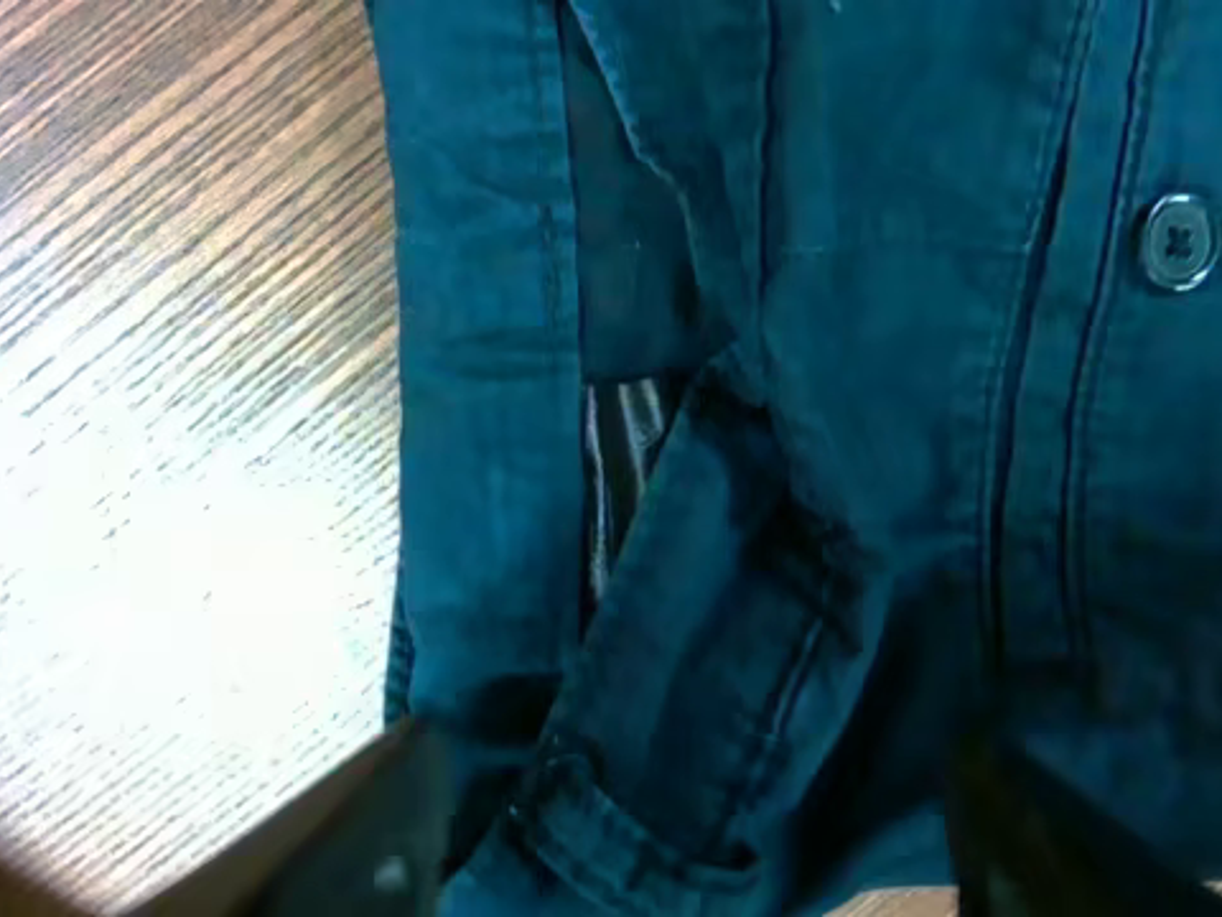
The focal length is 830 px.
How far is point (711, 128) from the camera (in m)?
0.113
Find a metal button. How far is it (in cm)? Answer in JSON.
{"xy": [1177, 233], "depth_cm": 12.6}
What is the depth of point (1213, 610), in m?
0.127
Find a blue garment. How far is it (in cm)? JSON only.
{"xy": [1060, 495], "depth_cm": 13.4}
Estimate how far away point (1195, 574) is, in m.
0.131
